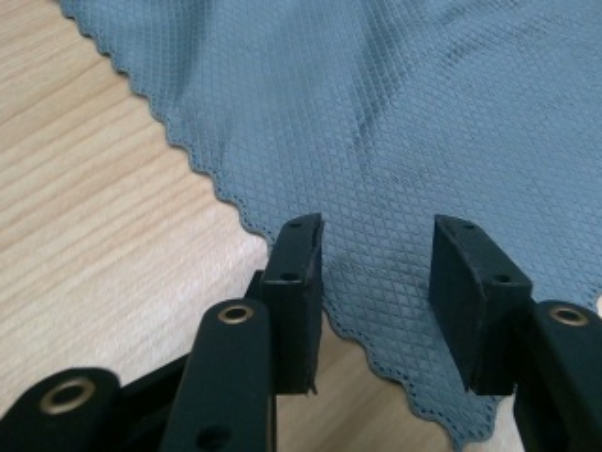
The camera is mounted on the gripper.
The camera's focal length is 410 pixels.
[request] does the spot at pixel 228,123 sit further than 10 centimeters away from the lens
(yes/no)
[reply] yes
[request] Please report the distance between the lens and the spot at pixel 194,260. Answer in cm.
[reply] about 11.7 centimeters
[request] Say which is more distant from the camera: the spot at pixel 529,23 or the spot at pixel 79,245.
[reply] the spot at pixel 529,23
[request] Which lies at the greater depth: the spot at pixel 53,353 or the spot at pixel 574,70?
[reply] the spot at pixel 574,70
[request] From where this photo was taken, how far away is the spot at pixel 100,296 in cm?
[reply] about 11.5 centimeters
[request] How much distance lies between the spot at pixel 100,296 and the spot at pixel 529,23, point to point in cm?
[reply] about 17.5 centimeters
